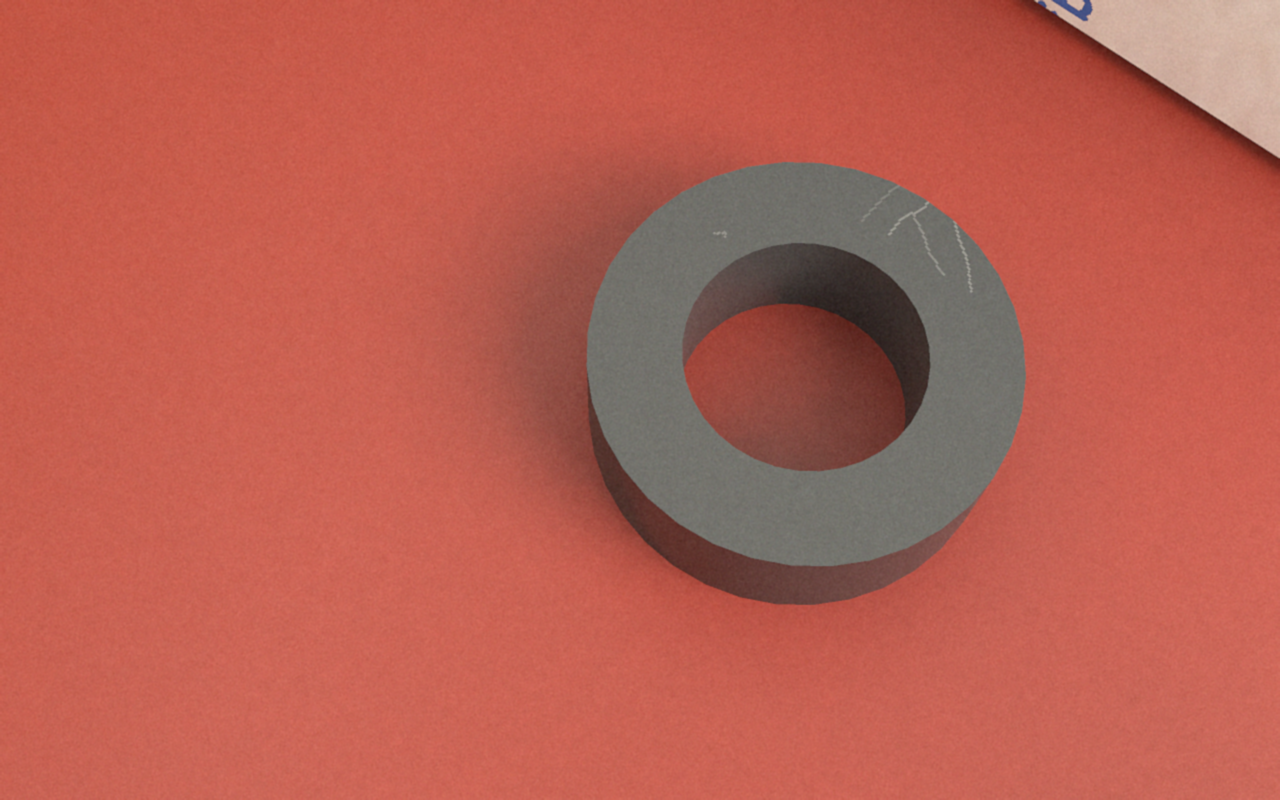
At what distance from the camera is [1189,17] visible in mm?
226

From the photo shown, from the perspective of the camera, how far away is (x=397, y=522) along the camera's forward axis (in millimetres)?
216

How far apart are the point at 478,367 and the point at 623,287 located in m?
0.028

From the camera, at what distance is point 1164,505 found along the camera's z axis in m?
0.219

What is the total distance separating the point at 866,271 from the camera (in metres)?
0.213

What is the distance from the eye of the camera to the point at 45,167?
235mm

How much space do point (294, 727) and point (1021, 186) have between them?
12.9 cm

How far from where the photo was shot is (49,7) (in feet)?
0.806

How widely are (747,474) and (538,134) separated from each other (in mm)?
69

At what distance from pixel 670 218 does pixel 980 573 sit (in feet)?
0.207

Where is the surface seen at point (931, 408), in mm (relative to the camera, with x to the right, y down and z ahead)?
(37, 1, 203)

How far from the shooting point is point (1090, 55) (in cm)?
24.6

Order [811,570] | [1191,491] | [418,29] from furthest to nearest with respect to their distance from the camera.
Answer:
[418,29], [1191,491], [811,570]

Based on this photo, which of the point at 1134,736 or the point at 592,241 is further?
the point at 592,241

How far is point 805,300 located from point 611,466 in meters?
0.041

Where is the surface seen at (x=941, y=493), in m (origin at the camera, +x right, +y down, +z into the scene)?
(0.038, 0.012, 0.199)

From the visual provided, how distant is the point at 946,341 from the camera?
206 mm

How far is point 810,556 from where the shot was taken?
7.70 inches

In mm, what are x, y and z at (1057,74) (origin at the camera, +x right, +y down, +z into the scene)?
(64, -50, 244)

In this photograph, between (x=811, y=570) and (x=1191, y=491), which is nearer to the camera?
(x=811, y=570)

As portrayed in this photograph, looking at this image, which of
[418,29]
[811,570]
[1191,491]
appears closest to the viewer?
[811,570]
